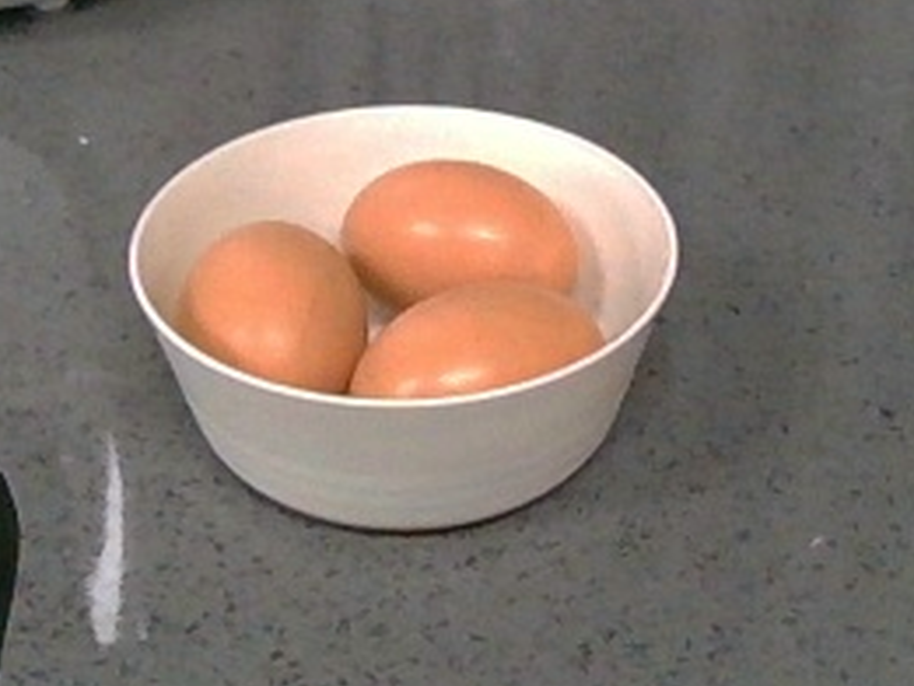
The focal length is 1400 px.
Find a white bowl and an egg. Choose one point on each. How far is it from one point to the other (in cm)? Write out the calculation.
White bowl: pixel (442, 463), depth ≈ 27.2 cm
Egg: pixel (271, 306), depth ≈ 29.6 cm
Offset across the image ≈ 4.6 cm
Depth offset = 29.6 - 27.2 = 2.4 cm
Straight-line distance = √(offset across the image² + depth offset²) = √(4.6² + 2.4²) = 5.2 cm
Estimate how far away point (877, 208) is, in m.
0.409
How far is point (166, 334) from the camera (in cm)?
27.8
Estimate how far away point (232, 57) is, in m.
0.499
